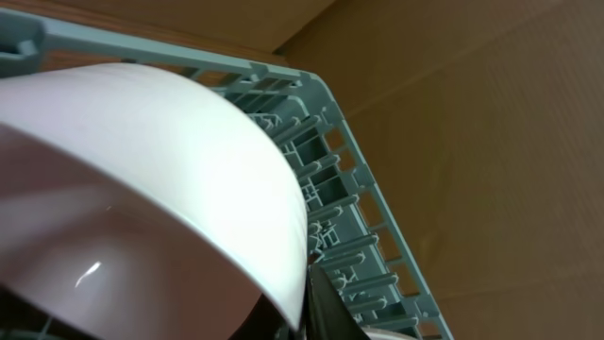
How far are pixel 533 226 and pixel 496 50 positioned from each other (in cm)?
26.8

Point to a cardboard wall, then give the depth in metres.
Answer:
[491,142], 0.463 metres

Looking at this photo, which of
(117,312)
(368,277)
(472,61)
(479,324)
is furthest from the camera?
(479,324)

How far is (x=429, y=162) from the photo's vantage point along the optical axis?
0.511 m

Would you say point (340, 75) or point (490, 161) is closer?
point (490, 161)

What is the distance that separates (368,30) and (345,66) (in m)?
0.068

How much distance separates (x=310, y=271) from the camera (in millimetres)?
88

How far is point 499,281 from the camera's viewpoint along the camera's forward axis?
499 millimetres

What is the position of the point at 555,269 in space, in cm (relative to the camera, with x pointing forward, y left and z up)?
(45.9, -38.8, -15.3)

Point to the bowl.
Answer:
(142, 189)

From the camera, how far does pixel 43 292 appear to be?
109 millimetres

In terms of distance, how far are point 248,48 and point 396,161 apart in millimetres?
316

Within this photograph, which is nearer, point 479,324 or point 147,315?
point 147,315

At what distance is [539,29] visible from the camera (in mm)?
409

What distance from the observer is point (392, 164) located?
54.1 centimetres

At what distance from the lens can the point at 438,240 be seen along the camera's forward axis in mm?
531

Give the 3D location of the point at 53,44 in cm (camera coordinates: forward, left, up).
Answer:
(15.3, 12.4, 6.3)

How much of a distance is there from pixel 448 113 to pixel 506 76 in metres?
0.089

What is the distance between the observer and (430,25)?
464mm
